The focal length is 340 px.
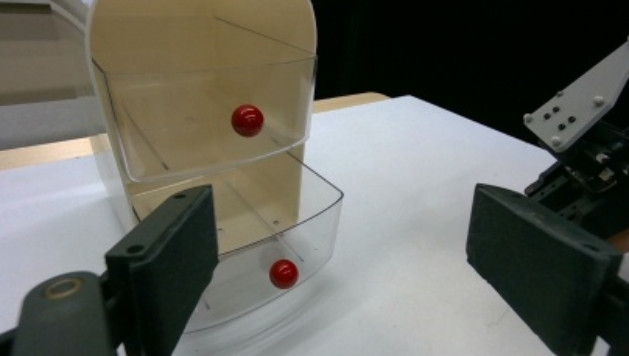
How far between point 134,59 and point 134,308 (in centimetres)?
29.2

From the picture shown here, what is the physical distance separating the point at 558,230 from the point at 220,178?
318mm

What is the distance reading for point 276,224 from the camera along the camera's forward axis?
0.986 feet

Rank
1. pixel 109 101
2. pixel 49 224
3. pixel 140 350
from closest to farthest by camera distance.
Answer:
pixel 140 350 → pixel 109 101 → pixel 49 224

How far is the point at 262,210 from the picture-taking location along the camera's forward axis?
1.031ft

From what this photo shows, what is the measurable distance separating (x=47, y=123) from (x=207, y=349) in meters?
1.600

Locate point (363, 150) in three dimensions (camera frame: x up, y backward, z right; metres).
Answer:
(0.040, -0.479, 0.070)

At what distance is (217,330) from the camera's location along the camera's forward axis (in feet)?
0.740

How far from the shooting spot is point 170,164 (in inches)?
7.08

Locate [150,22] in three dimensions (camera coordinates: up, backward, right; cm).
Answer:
(13.5, -29.1, -14.2)

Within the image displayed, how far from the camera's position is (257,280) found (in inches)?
7.88

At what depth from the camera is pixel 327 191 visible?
0.803 ft

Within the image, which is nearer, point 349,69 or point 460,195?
point 460,195

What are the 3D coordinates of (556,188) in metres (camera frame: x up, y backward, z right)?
(-0.009, -0.270, 0.196)

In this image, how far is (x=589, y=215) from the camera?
23.3 cm

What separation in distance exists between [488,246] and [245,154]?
0.145 metres

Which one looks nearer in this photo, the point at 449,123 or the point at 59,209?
the point at 59,209

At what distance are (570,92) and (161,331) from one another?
11.24 inches

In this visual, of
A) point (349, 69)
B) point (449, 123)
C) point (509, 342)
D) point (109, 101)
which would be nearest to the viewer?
point (109, 101)

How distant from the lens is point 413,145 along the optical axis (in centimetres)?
50.9

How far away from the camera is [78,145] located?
0.428 metres

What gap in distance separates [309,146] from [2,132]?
4.912 ft

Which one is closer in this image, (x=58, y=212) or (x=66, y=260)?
(x=66, y=260)
